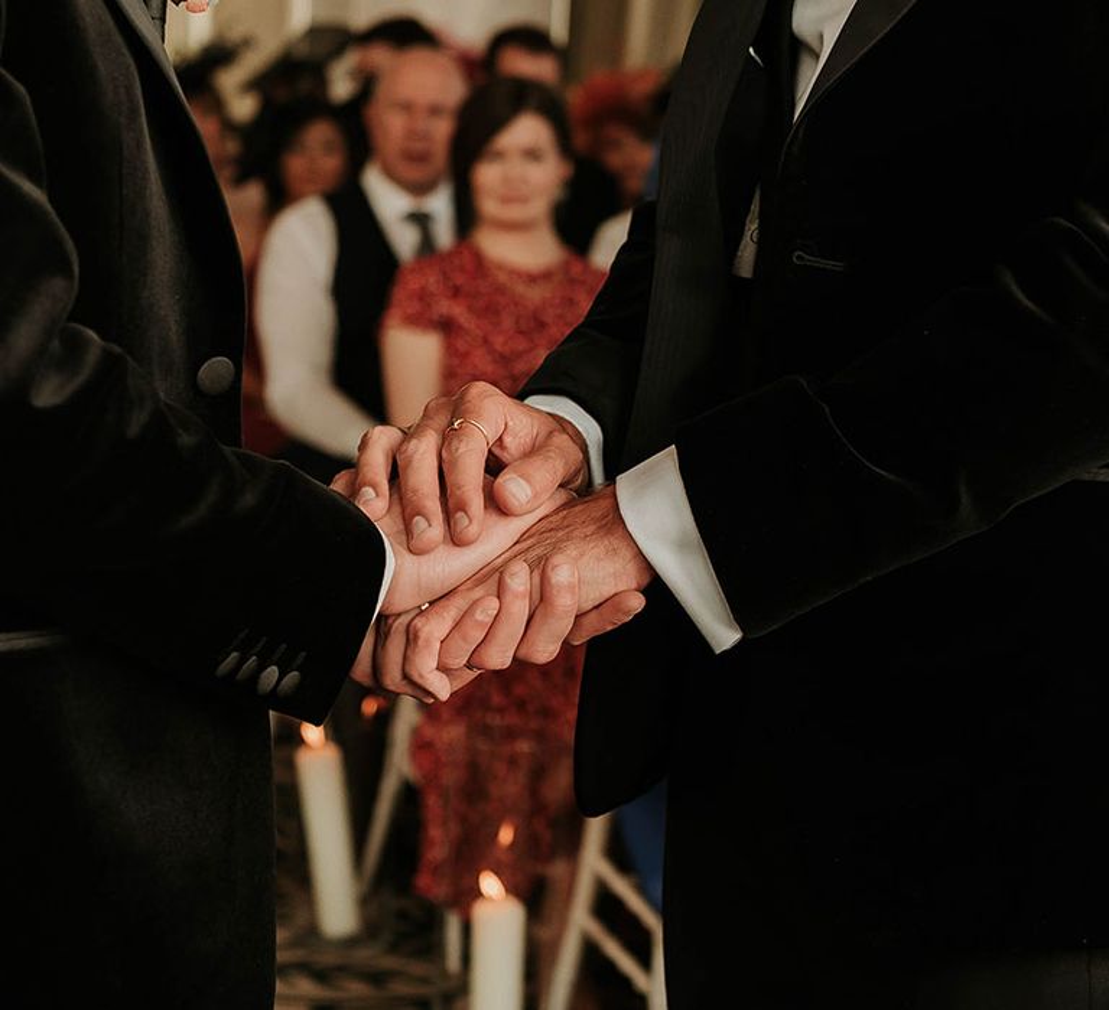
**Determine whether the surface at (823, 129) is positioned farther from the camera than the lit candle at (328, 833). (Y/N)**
N

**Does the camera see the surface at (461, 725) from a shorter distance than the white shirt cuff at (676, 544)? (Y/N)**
N

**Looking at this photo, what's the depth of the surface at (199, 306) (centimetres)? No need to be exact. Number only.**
143

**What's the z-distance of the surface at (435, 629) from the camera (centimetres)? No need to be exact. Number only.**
154

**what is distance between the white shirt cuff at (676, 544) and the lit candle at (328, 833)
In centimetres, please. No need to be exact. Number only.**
116

